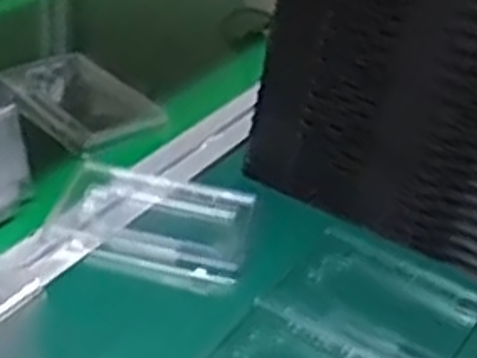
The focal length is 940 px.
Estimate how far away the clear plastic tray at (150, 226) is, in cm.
63.8
